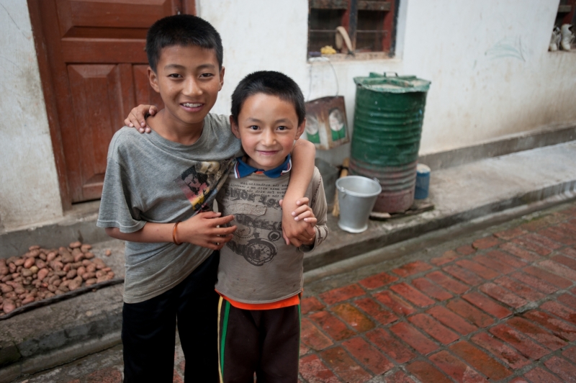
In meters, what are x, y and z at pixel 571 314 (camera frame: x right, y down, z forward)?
(2.01, 0.87, 3.01)

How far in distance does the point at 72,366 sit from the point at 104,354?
0.18 meters

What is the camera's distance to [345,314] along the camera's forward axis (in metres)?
2.96

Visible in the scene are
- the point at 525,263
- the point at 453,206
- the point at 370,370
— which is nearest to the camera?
the point at 370,370

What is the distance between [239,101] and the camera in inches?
61.2

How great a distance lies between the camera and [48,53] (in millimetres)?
2977

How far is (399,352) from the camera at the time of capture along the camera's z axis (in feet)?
8.57

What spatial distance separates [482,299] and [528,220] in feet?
6.01

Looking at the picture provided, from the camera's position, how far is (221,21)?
3459mm

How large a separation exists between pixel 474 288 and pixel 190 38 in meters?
2.90

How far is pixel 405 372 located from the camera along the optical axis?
2.46 meters

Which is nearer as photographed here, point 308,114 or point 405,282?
point 405,282

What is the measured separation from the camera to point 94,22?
3.05m

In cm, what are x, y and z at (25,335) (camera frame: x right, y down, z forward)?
(-153, 84, 247)

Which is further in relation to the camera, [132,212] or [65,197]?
[65,197]

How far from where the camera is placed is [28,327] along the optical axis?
252 cm

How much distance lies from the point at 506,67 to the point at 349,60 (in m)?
2.51

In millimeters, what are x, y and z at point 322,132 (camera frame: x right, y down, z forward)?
(337, -573, 4082)

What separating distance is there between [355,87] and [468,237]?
1.91 meters

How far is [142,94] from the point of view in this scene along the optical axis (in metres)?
3.42

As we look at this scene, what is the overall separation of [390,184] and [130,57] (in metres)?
2.53

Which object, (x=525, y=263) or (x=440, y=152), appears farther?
(x=440, y=152)

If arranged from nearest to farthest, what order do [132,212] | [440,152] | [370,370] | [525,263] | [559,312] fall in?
[132,212]
[370,370]
[559,312]
[525,263]
[440,152]
